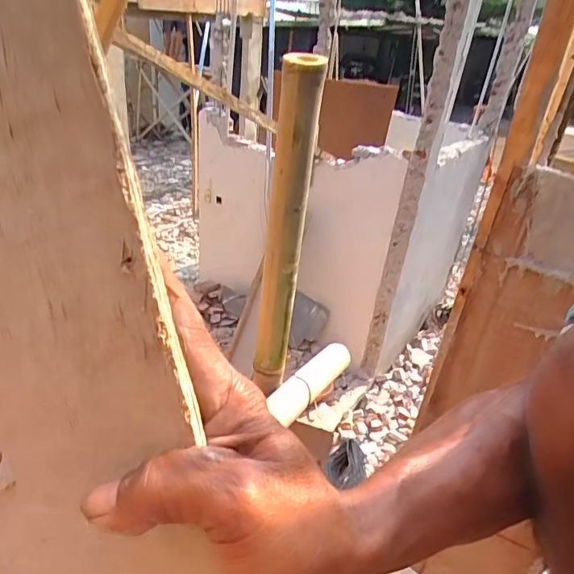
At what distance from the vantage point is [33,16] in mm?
198

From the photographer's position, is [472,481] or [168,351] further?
[472,481]

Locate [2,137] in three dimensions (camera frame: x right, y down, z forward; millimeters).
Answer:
(-134, -70, 217)

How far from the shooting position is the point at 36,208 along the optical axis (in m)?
0.207

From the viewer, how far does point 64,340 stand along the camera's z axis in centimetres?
20.5

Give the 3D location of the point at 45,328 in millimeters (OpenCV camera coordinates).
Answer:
(-110, 19, 211)

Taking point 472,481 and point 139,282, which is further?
point 472,481

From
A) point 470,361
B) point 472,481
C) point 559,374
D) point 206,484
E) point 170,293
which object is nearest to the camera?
point 206,484

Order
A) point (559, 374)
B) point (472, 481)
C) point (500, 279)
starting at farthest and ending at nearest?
point (500, 279)
point (472, 481)
point (559, 374)

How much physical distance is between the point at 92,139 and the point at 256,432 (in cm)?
13.7

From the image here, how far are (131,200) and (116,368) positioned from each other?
0.228 ft

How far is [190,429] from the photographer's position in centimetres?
18.2

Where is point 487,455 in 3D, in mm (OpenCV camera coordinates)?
(122, 103, 281)

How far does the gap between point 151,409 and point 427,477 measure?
0.156 meters

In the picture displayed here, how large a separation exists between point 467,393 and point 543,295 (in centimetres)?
23.8

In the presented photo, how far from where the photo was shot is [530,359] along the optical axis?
0.777 metres

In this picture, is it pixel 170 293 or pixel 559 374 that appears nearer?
pixel 170 293

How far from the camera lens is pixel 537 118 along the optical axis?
0.665 m

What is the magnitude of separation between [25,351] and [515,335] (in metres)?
0.764

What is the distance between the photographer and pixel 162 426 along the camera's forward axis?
18.6 centimetres

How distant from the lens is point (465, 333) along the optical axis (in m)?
0.835

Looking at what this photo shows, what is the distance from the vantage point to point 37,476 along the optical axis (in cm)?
22.4

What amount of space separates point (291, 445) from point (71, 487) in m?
0.106
